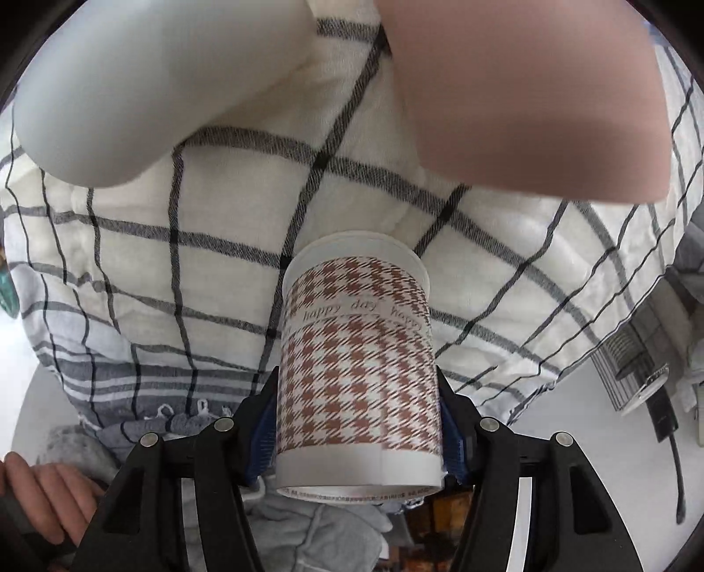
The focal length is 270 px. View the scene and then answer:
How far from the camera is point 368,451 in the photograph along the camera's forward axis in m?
0.06

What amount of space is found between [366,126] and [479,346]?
158mm

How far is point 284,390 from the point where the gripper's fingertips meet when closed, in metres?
0.05

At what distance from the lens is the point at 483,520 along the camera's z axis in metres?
0.04

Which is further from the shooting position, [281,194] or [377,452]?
[281,194]

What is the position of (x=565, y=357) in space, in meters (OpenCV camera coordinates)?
(0.203, 0.054, 0.202)

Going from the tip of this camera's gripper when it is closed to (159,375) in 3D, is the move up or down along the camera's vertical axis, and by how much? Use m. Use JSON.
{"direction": "down", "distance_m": 0.030}

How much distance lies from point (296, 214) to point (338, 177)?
2.4 centimetres

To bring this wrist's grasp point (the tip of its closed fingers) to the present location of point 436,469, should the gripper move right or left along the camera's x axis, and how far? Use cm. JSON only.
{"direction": "right", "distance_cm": 2.3}

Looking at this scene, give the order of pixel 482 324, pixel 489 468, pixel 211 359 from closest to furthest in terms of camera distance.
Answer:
pixel 489 468 < pixel 482 324 < pixel 211 359

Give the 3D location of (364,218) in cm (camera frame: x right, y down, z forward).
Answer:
(0.3, -3.5, 11.0)

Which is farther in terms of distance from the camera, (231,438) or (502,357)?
(502,357)

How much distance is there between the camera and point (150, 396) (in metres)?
0.20

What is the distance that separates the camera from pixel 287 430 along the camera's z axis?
7.4cm

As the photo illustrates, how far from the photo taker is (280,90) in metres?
0.07

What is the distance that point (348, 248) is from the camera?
9.3 cm

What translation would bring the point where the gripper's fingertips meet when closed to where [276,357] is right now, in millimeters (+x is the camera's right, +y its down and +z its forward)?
(-56, 1, 50)

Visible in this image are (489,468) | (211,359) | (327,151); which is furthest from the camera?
(211,359)

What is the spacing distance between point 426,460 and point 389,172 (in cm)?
10.0

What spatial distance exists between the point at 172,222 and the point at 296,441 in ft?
0.37

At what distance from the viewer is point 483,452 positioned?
0.07 meters

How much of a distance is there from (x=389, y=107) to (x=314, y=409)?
0.10 meters

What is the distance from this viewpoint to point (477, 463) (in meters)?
0.06

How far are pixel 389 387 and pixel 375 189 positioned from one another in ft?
0.24

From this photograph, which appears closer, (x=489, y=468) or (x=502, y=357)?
(x=489, y=468)

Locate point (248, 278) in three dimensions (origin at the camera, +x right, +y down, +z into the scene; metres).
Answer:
(-0.055, -0.012, 0.131)

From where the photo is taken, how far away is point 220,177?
9.3 cm
